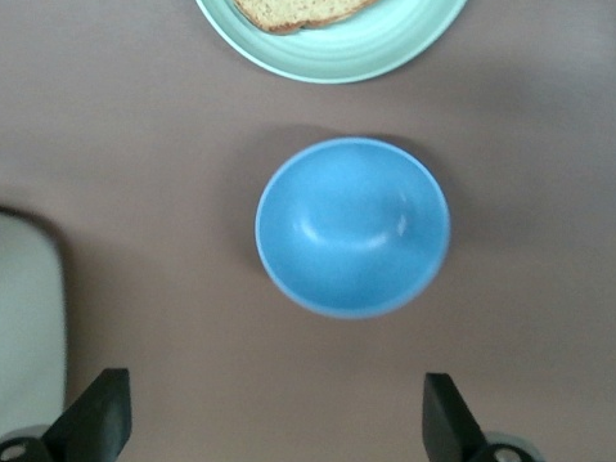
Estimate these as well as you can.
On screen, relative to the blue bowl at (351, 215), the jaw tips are lower.
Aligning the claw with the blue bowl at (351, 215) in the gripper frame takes 4 cm to the right and 4 cm up.
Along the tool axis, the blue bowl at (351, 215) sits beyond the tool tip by 24 cm.
